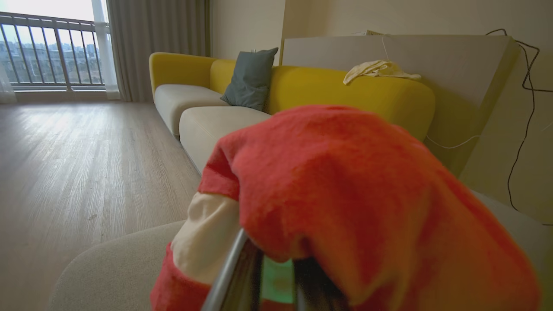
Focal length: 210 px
How far back is the yellow sofa at (345, 91) relative to the seat at (117, 268), as seen by the camera? Use m. Digits only.

0.67

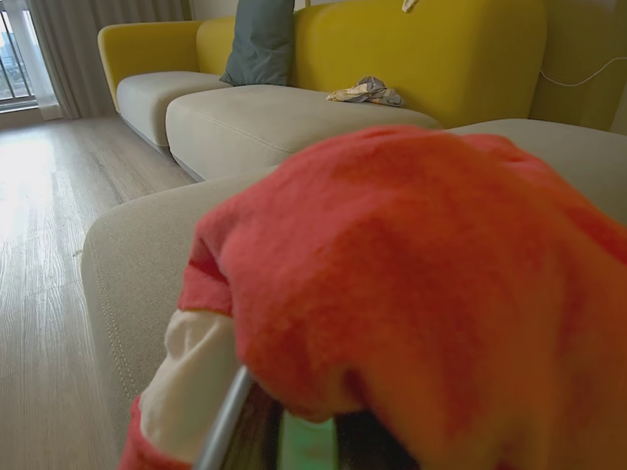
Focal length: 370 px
How far back is the crumpled cloth at (367, 91) relative to the point at (176, 216), as seen by the camera? Use m. Digits only.

0.61

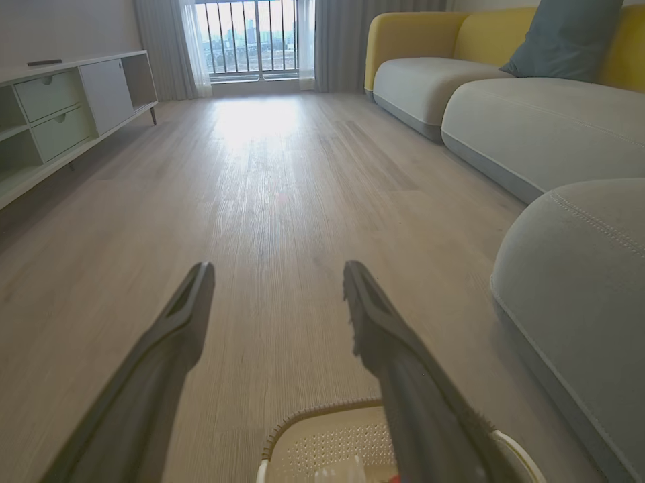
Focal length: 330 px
How far back is the blue-grey cushion at (559, 37) relative to the yellow-backed sofa at (533, 88), as seen by the camera? Use m. Digits only.

0.19

